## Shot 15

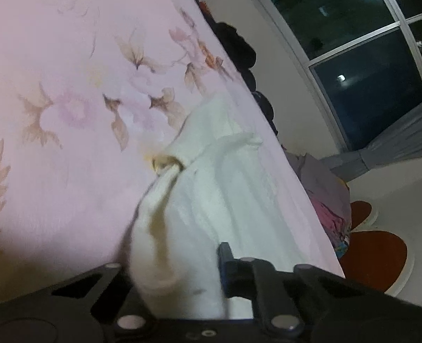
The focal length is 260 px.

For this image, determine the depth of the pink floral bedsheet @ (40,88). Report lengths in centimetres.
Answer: 10.5
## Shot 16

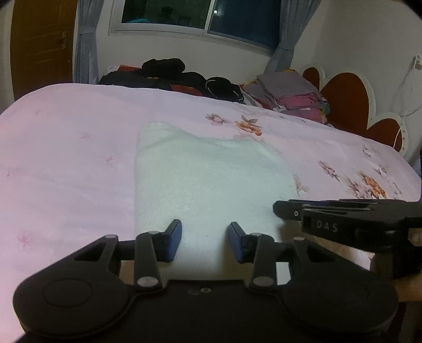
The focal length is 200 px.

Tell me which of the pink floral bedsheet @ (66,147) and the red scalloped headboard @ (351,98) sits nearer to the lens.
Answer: pink floral bedsheet
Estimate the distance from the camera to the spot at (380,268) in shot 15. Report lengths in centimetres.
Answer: 123.5
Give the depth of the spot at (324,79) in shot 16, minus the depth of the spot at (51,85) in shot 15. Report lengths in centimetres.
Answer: 138.1
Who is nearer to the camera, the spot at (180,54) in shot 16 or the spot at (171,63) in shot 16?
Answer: spot at (171,63) in shot 16
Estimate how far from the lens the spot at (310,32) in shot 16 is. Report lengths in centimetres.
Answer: 147.5
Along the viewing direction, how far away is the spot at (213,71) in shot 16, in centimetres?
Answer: 173.5
